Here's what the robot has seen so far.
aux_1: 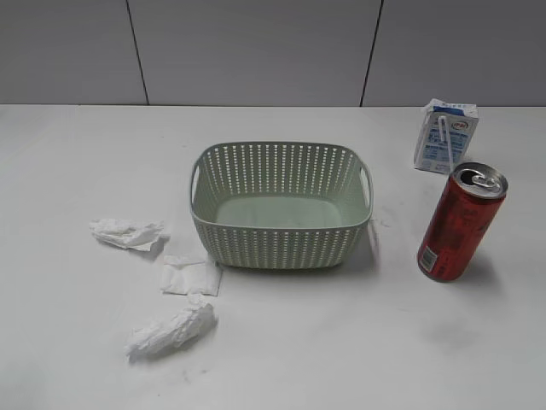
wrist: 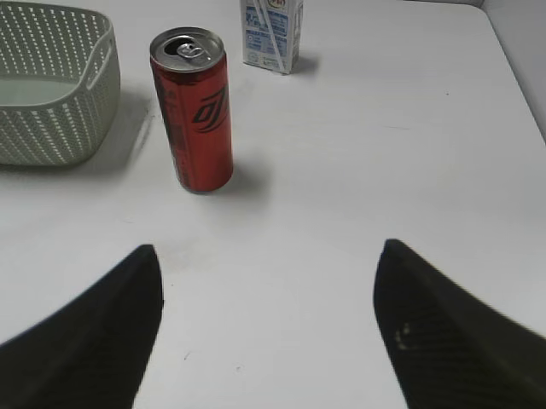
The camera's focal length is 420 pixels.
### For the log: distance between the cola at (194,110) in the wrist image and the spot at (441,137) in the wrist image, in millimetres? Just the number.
251

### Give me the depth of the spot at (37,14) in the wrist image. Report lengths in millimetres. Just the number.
406

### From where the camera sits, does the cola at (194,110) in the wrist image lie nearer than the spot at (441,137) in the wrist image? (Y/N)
Y.

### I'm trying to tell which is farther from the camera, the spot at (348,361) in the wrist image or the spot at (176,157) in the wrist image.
spot at (176,157) in the wrist image

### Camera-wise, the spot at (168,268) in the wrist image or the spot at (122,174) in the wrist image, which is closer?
spot at (168,268) in the wrist image

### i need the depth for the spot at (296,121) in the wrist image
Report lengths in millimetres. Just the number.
439

